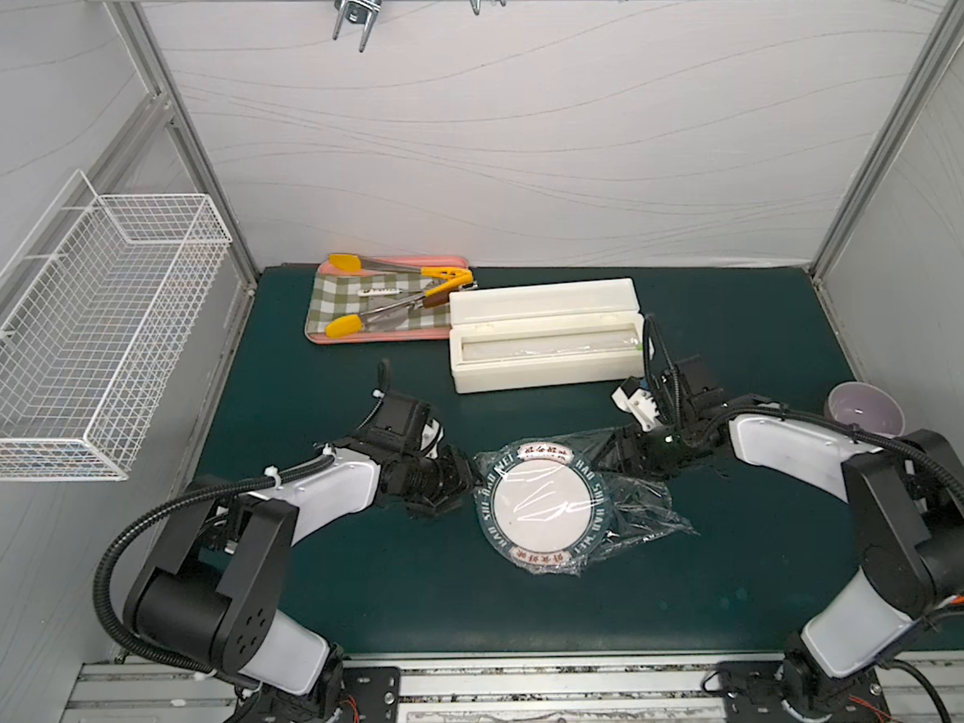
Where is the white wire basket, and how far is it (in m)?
(53, 373), 0.680 m
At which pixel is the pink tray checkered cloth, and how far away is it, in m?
(383, 301), 1.163 m
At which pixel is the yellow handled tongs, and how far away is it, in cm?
(437, 285), 116.4 cm
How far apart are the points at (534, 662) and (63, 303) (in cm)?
72.3
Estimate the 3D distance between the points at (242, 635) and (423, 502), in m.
0.355
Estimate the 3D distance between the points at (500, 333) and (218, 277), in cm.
44.6
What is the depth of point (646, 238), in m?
1.218
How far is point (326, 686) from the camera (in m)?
0.645
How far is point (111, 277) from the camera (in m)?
0.773
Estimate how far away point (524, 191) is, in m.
1.138
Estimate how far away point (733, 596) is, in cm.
83.2
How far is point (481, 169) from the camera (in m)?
1.105
